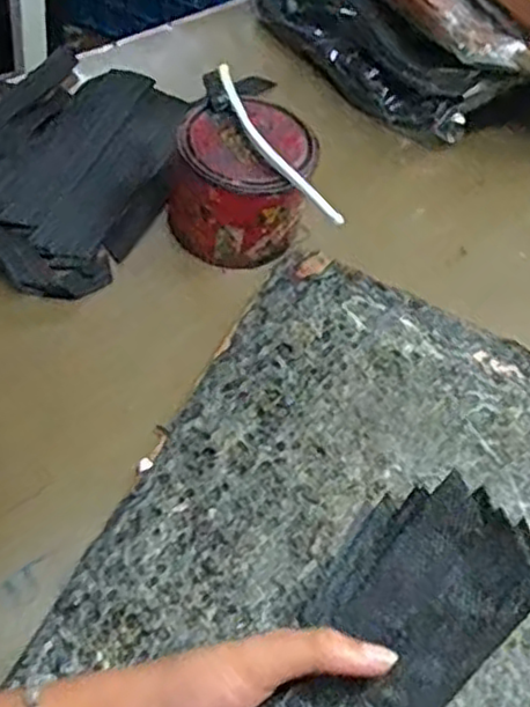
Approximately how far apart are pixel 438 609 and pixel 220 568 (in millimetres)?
144

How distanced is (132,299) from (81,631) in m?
0.246

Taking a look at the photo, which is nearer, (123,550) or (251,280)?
(123,550)

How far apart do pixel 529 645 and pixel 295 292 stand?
0.277 metres

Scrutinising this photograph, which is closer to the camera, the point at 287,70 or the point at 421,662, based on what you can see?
the point at 421,662

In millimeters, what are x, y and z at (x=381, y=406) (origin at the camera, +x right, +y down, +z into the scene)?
(77, 36, 557)

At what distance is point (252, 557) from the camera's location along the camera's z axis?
0.475 metres

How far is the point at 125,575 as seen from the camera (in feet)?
1.488

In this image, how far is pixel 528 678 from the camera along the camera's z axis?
0.468 m

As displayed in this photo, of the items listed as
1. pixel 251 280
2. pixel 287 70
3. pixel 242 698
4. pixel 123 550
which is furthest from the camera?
pixel 287 70

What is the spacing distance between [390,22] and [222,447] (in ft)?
1.430

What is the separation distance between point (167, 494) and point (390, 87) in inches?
17.60

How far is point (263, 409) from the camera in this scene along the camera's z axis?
21.08 inches

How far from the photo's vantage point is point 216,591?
459 mm

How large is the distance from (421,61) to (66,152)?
32.1 cm

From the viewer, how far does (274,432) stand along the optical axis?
0.527 m

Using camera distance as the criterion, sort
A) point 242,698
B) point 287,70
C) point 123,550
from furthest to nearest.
point 287,70
point 123,550
point 242,698

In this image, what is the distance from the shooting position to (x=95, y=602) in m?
0.442

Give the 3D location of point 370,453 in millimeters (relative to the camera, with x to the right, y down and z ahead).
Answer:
(67, 64, 532)

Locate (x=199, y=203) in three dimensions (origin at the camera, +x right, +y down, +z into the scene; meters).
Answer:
(-0.051, -0.114, 0.584)

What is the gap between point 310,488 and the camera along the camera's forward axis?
1.668 feet

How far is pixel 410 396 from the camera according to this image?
56.6 cm
